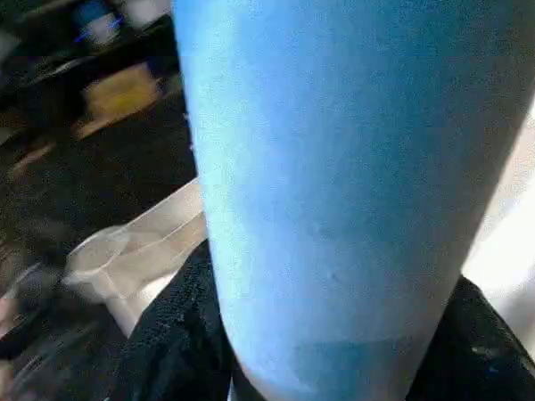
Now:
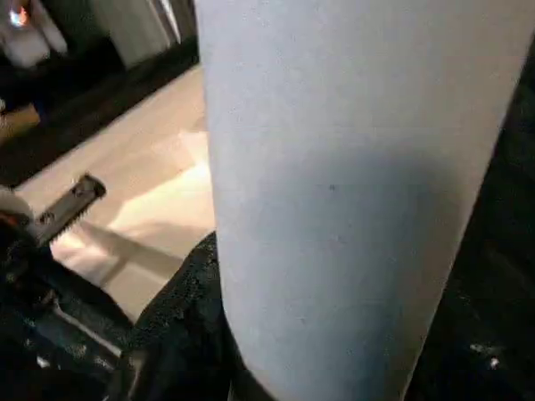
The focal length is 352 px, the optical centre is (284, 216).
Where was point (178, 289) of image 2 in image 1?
on the gripper
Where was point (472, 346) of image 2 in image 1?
on the gripper
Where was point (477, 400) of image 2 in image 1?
on the gripper
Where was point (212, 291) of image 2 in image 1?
on the gripper
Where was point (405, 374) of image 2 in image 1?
on the gripper
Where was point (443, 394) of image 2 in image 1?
on the gripper
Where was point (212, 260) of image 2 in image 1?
on the gripper
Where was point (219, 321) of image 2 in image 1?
on the gripper
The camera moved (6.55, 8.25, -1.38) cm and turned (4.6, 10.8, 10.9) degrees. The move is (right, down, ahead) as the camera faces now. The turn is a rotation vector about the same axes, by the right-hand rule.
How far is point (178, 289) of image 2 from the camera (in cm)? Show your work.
Match in image 1: it moves with the camera, so can't triangulate
Depth by eye ≈ 7.2 cm
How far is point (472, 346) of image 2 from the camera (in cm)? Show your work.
Match in image 1: it moves with the camera, so can't triangulate
Depth by eye ≈ 6.3 cm
